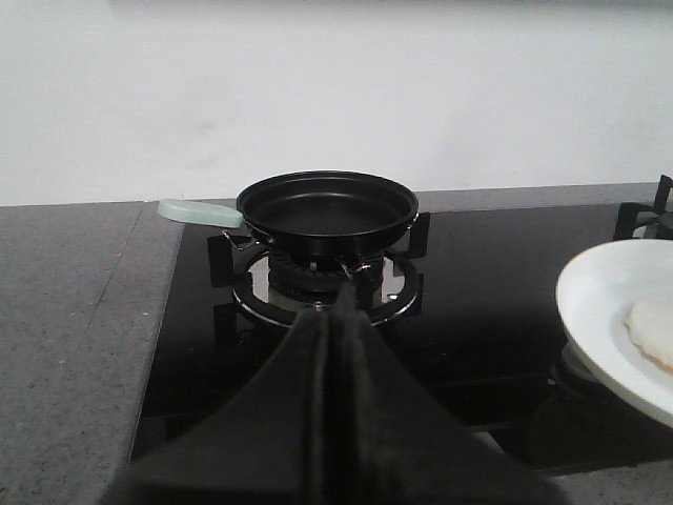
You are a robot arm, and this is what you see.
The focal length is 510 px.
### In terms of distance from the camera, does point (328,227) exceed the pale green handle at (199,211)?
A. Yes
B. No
A

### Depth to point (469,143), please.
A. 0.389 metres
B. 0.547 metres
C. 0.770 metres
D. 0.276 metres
C

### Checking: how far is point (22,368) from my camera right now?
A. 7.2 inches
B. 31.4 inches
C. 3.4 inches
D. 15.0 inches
D

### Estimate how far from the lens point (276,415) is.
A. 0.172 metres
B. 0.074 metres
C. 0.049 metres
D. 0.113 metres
B

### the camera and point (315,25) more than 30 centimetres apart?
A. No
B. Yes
B

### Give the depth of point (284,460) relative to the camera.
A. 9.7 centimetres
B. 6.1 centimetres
B

